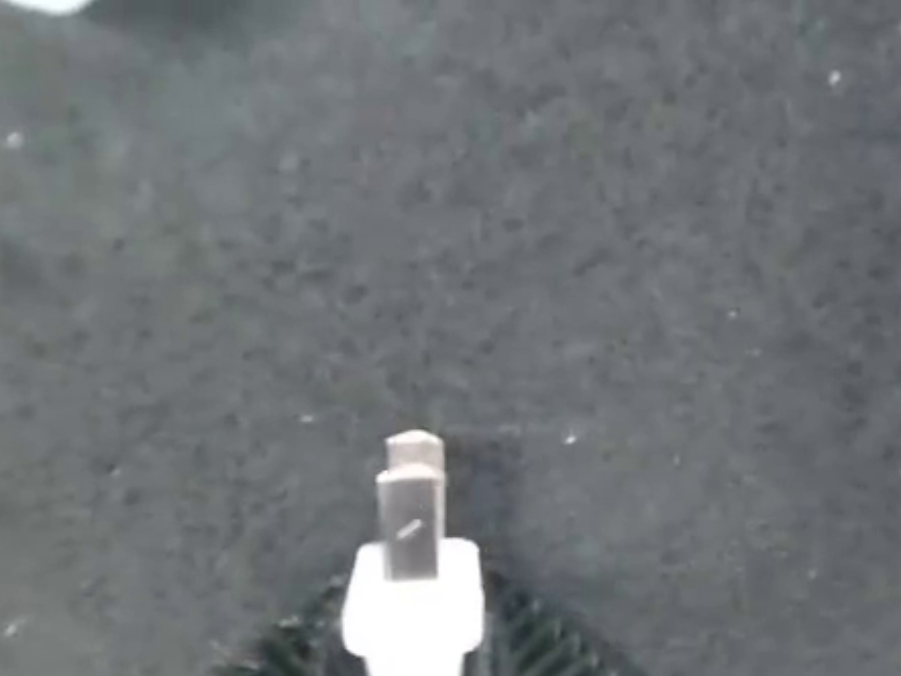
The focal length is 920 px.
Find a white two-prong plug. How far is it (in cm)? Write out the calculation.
Location: (414, 603)
Edges: (343, 634), (463, 657)
Span in pixels = √((463 - 343)² + (657 - 634)²) = 122 px
Real span ≈ 1.4 cm
Depth = focal length × real span / span in pixels = 920 × 1.4 / 122 = 10.6 cm
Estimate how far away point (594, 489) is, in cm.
11.7
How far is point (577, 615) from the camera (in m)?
0.123
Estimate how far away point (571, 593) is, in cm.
12.2
